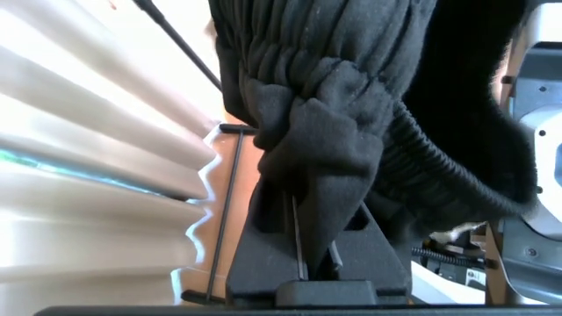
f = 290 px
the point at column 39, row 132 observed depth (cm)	64.7
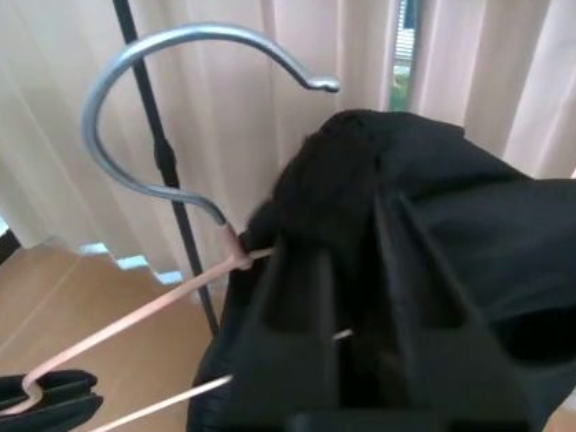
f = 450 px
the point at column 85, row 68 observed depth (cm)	102.5
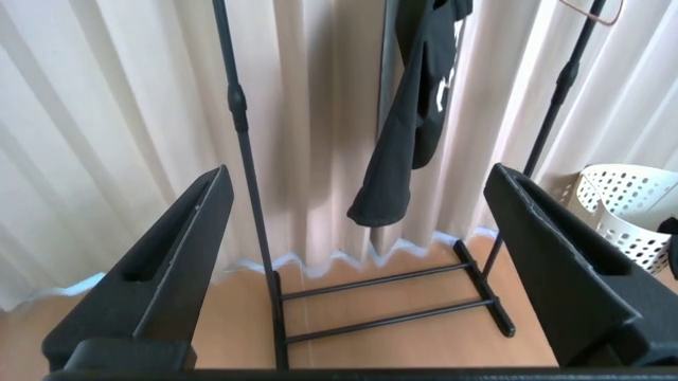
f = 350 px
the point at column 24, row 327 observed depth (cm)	119.5
